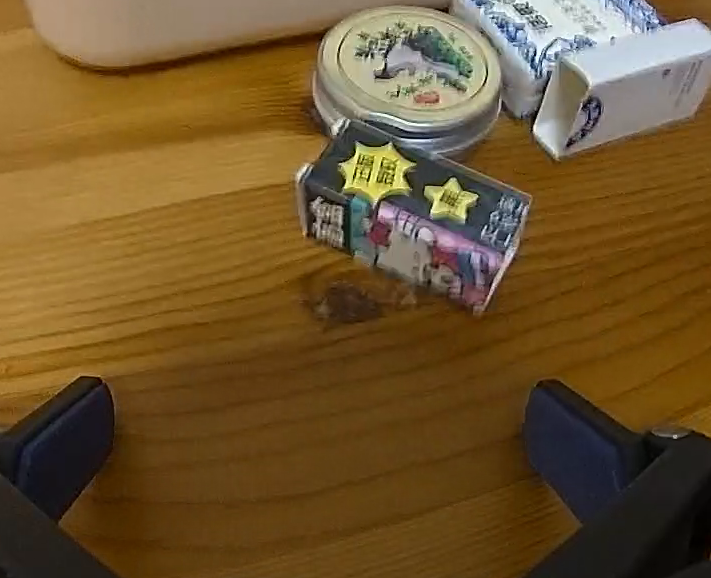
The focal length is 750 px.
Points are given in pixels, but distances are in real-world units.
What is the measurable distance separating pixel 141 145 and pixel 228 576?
0.12 m

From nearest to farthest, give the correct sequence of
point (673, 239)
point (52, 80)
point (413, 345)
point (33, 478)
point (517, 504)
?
point (33, 478) < point (517, 504) < point (413, 345) < point (673, 239) < point (52, 80)

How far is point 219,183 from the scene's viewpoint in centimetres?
19.8

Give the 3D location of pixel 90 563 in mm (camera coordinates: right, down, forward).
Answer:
(-27, 29, 70)

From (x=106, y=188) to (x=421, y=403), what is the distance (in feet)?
0.34

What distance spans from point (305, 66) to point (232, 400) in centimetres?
11.2

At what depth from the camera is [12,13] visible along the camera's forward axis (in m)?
0.24

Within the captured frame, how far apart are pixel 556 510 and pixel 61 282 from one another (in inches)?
5.05

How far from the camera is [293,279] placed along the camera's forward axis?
0.595ft

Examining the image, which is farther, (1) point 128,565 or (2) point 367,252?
(2) point 367,252

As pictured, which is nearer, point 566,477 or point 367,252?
point 566,477

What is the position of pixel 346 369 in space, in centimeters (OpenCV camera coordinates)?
(-0.2, 1.8, 16.8)

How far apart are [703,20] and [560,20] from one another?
91 millimetres

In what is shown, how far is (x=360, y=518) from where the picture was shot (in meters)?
0.15

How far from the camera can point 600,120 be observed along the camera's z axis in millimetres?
198

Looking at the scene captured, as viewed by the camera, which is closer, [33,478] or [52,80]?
[33,478]

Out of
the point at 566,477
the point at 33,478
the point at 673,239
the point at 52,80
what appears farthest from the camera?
the point at 52,80

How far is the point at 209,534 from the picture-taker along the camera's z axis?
14.5 centimetres

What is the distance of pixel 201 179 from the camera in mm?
198

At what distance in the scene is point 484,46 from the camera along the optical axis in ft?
0.67

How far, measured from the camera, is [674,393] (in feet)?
0.55

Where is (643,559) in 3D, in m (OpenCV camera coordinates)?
(0.031, 0.029, 0.072)

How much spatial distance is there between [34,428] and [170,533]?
44mm
